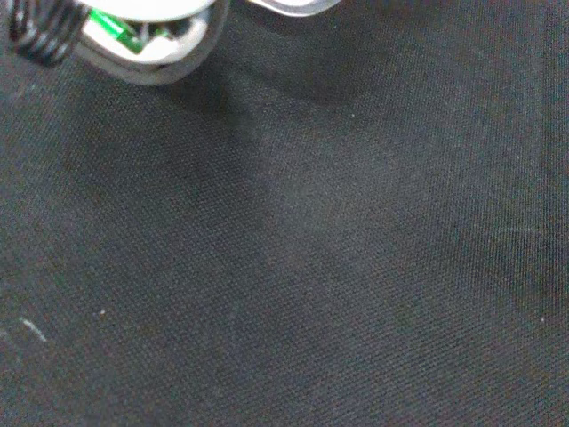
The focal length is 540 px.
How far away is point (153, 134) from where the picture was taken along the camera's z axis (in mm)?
117

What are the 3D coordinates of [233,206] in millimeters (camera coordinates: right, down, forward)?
(-11, -2, 114)

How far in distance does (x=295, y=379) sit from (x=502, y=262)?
2.14 inches

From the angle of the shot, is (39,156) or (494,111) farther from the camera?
(494,111)

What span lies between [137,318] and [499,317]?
74 millimetres

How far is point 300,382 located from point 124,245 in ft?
0.139

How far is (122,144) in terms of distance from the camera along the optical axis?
114mm

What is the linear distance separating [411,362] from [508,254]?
3.6cm

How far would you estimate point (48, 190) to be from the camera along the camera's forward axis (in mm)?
107

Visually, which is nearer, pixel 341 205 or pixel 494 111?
pixel 341 205

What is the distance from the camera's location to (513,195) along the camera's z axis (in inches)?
5.12

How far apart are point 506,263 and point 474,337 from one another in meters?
0.020

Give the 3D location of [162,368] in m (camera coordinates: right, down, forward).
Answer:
(-0.022, 0.028, 0.097)

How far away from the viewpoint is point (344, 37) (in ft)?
0.459

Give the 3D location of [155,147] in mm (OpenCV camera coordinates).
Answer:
(-28, -14, 116)

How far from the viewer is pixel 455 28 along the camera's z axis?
0.150 metres

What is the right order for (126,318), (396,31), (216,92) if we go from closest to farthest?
(126,318)
(216,92)
(396,31)

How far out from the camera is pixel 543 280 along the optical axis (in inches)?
4.81

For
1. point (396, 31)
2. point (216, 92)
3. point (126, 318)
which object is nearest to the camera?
point (126, 318)

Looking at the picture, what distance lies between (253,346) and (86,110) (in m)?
0.061

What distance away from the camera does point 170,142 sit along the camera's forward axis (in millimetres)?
117

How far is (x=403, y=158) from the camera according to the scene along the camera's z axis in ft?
0.419

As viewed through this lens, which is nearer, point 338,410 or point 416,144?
point 338,410
